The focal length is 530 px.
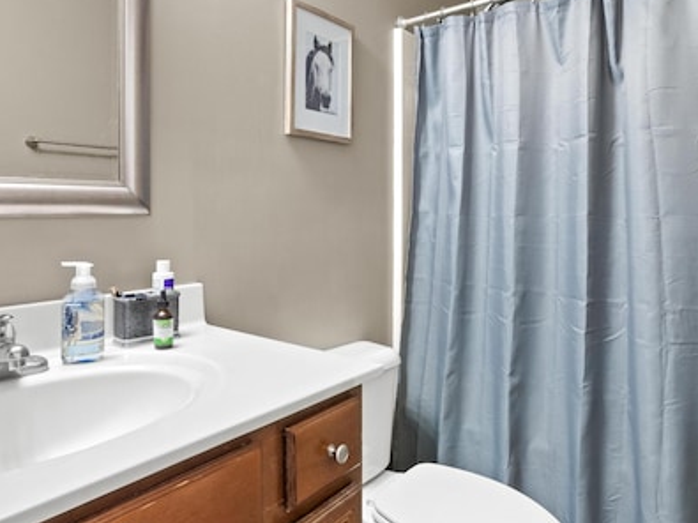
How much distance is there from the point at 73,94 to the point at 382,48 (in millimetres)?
1114

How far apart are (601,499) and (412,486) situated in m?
0.58

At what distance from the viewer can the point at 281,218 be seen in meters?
1.45

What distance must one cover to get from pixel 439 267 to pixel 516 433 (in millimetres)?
565

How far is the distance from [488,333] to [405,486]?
55 centimetres

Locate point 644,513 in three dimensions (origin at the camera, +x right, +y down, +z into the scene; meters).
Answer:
(0.78, 0.66, 1.48)

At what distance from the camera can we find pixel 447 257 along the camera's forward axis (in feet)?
5.95

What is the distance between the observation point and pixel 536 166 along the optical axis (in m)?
1.63

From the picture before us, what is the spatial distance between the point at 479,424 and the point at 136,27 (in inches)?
58.9

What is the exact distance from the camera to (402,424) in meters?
1.97

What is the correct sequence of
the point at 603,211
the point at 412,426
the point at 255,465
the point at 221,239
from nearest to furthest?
1. the point at 255,465
2. the point at 221,239
3. the point at 603,211
4. the point at 412,426

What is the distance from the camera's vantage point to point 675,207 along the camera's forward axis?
1399 mm

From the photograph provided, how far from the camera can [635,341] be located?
4.83 ft

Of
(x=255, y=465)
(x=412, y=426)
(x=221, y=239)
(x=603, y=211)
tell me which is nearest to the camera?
(x=255, y=465)

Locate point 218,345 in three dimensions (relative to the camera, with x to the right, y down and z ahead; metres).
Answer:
(-0.25, 0.16, 1.04)

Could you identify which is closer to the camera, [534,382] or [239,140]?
[239,140]

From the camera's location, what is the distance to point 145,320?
1.04 metres

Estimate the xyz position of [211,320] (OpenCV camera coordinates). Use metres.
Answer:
(-0.33, 0.14, 1.27)

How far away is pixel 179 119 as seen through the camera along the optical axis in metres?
1.17

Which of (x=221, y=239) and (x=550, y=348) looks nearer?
(x=221, y=239)

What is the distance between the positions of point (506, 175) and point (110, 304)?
46.8 inches

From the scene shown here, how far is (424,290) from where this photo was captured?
1869 mm

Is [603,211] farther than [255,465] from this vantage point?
Yes
